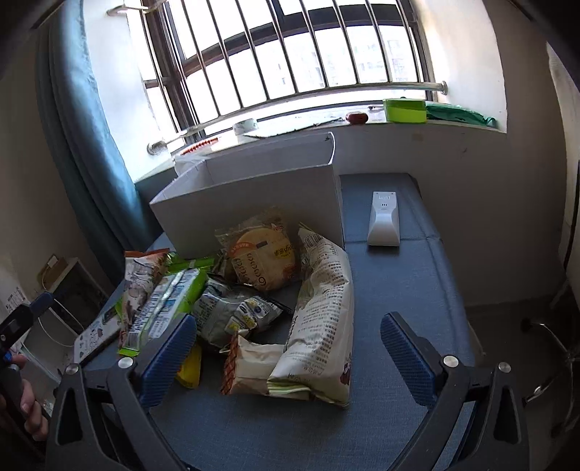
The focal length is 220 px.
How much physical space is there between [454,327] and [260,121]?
108.8cm

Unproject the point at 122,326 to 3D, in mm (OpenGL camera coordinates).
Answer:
(-201, -94, -210)

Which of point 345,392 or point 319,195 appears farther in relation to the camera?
point 319,195

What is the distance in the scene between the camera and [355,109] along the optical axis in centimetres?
66.6

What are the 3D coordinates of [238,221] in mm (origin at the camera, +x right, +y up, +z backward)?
(-63, 40, -294)

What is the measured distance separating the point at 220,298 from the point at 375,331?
15.1cm

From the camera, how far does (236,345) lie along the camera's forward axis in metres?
0.18

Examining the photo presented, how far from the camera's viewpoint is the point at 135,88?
0.62 metres

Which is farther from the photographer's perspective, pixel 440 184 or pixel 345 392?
pixel 440 184

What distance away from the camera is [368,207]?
35.9 cm

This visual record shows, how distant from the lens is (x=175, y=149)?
0.96 meters

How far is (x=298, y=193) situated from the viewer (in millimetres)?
254

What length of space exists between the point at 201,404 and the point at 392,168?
0.55 m

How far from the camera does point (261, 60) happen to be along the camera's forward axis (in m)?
0.68

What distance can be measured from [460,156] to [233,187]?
0.51m

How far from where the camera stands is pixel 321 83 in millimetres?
703

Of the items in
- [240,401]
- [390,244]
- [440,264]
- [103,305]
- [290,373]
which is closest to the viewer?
[290,373]
